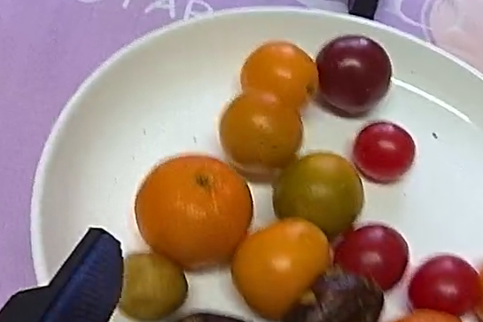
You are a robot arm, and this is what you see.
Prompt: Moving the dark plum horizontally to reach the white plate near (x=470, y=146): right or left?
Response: right

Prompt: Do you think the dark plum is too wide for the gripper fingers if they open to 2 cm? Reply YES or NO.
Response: YES

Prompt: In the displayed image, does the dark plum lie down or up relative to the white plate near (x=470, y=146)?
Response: up

